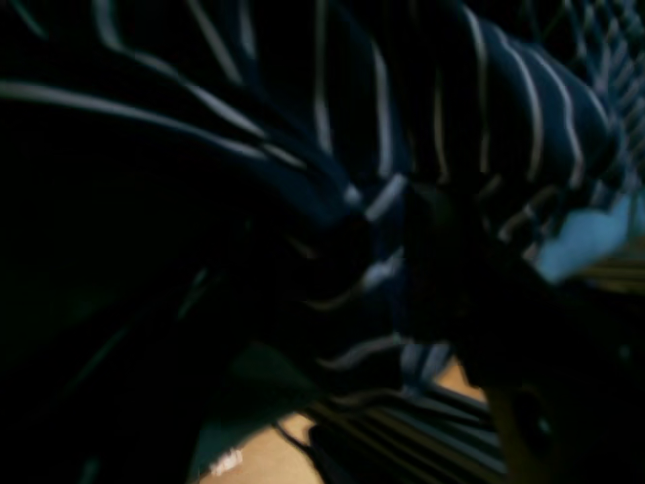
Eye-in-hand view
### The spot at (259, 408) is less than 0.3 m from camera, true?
yes

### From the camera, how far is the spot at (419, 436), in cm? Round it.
27 cm

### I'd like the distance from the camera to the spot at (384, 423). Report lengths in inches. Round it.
11 in

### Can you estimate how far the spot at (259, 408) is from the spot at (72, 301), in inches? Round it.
3 in

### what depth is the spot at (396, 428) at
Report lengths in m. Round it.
0.28 m

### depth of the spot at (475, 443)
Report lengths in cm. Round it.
24 cm

